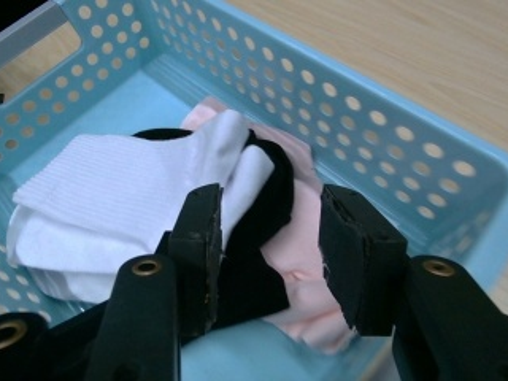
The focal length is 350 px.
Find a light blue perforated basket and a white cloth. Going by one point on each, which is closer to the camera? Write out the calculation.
Light blue perforated basket: at (170, 51), depth ~ 30.2 cm
White cloth: at (99, 203), depth ~ 21.4 cm
Compare the depths: 21.4 < 30.2
Closer: white cloth
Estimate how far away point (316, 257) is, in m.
0.206
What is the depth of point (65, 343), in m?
0.062
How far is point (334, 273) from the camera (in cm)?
9.0
